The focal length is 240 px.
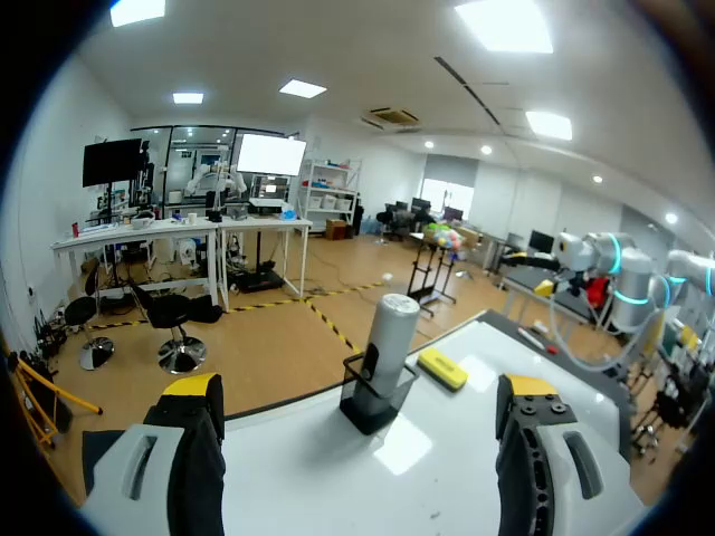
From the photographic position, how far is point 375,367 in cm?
26.5

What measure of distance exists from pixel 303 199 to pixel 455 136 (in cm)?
322.3

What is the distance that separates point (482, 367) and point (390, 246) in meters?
4.59

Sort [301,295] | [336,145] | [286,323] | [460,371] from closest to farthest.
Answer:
1. [460,371]
2. [286,323]
3. [301,295]
4. [336,145]

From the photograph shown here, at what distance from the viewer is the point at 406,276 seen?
3.40 m

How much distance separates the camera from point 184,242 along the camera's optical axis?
93.92 inches

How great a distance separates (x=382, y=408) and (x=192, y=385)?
9.97 inches

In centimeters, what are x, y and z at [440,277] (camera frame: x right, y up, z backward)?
(118.0, -2.1, -347.1)

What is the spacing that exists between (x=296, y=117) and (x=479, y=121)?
3664 mm

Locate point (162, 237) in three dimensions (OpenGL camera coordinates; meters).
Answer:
(-1.423, 0.276, -1.214)

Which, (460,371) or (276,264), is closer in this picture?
(460,371)

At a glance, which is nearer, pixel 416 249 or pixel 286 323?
pixel 286 323

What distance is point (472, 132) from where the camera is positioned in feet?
10.73

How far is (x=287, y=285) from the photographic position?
245.0 cm

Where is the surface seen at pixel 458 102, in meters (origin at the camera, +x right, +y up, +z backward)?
(1.287, 2.350, -2.360)

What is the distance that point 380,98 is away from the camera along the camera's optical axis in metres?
2.83

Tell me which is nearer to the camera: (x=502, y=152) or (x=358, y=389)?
(x=358, y=389)

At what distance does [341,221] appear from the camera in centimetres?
469.2

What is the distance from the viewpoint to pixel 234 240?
9.662 feet

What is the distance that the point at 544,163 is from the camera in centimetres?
303.3

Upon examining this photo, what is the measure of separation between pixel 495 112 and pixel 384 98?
1.63 m

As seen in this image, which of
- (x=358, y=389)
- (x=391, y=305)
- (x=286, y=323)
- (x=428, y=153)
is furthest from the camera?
(x=428, y=153)

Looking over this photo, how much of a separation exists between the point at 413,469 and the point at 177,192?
11.075ft
